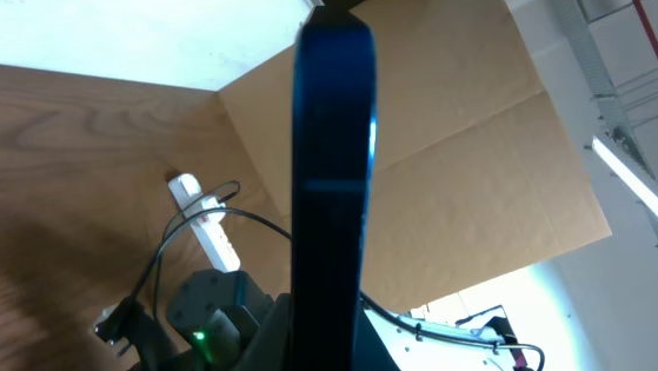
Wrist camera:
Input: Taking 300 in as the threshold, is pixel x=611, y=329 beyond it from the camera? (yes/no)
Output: No.
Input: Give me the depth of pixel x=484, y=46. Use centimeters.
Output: 94
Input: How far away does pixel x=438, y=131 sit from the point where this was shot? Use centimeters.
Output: 100
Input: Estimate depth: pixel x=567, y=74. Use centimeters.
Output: 337
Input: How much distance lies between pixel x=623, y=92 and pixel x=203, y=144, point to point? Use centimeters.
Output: 332
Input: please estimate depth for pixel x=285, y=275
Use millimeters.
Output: 1001
